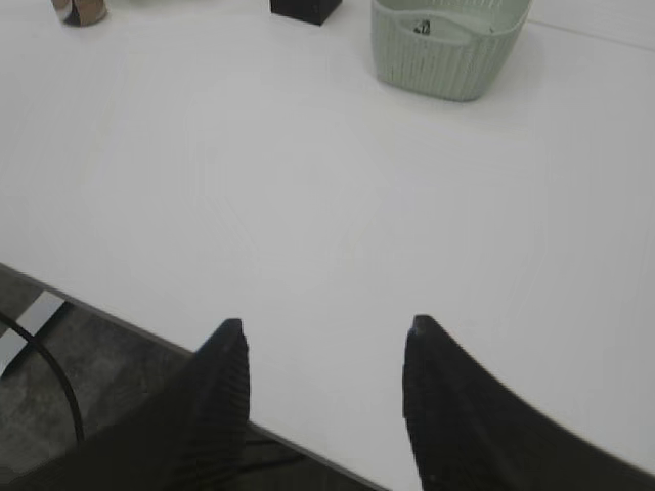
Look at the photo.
**The gripper needs to line up with the basket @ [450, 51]; what side-to-side move does that take? (Unit: millimeters) Roughly is fine. Return JSON. Positive means right.**
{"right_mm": 129}

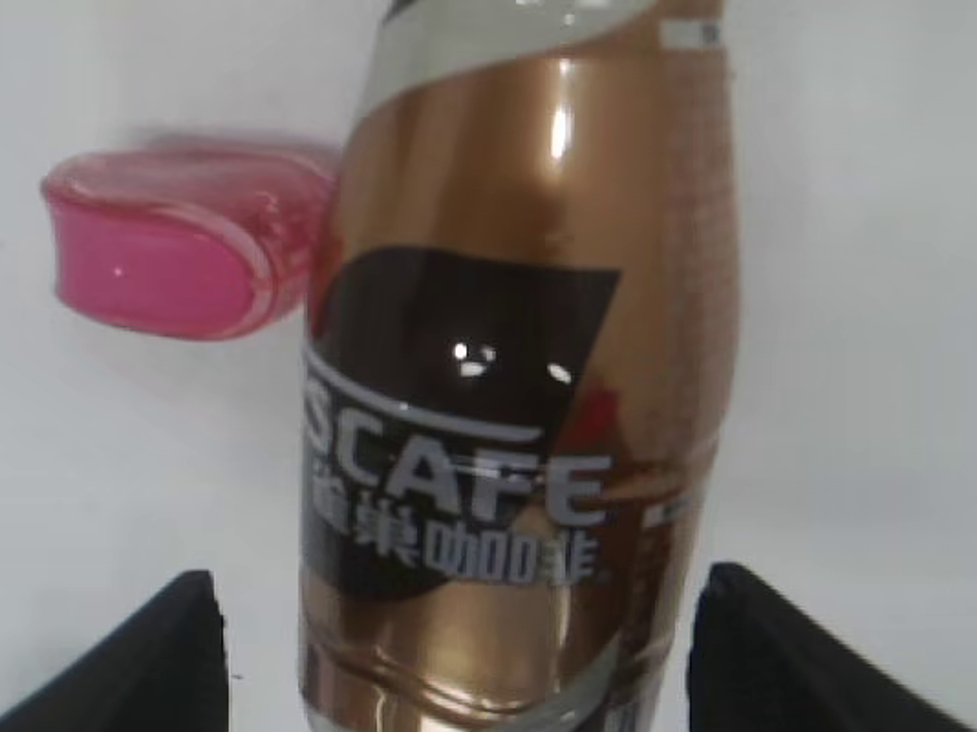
**The gripper needs to line up with the pink pencil sharpener @ [174, 247]; what side-to-side move does that take? (Unit: millimeters) Roughly is fine. Return JSON. Count right as positive.**
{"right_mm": -35}

